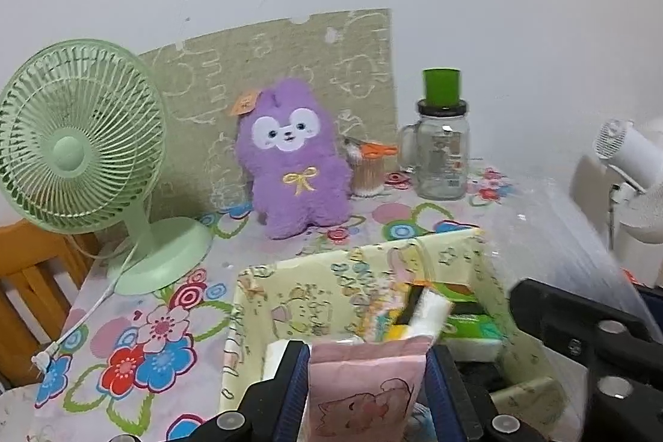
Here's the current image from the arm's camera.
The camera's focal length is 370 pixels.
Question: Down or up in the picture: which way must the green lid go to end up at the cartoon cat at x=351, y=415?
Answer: Down

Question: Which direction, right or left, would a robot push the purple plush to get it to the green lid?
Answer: Right

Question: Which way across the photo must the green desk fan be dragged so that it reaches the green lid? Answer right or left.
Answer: Right

